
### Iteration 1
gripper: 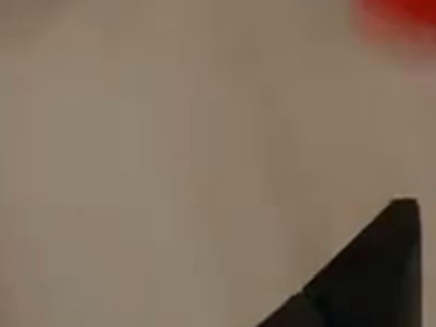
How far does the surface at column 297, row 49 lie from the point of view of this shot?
roughly 0.253 m

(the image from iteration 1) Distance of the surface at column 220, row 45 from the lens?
roughly 0.261 m


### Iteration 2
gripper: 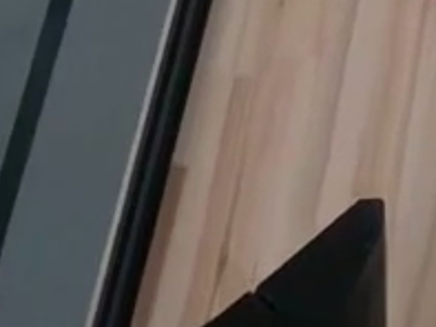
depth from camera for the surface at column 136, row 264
roughly 0.582 m

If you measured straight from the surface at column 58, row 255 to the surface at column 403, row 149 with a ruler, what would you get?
roughly 1.338 m


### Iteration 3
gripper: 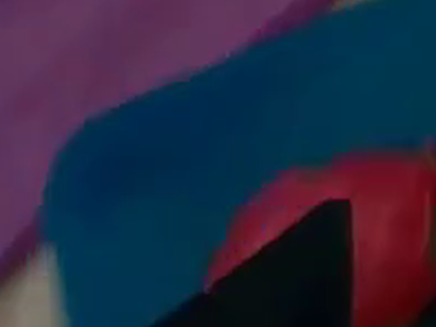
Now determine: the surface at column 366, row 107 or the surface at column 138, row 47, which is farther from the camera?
the surface at column 138, row 47

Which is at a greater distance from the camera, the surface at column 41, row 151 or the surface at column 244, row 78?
the surface at column 41, row 151

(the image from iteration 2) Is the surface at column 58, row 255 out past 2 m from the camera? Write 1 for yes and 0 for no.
0

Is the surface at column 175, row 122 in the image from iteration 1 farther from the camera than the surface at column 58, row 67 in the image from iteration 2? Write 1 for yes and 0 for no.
0

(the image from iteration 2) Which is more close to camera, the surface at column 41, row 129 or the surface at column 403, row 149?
the surface at column 403, row 149

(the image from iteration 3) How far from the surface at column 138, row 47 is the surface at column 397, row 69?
roughly 0.113 m

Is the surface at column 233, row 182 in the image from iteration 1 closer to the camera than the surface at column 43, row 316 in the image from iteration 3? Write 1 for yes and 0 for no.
0

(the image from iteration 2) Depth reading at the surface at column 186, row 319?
roughly 0.559 m

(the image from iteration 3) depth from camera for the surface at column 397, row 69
roughly 0.159 m

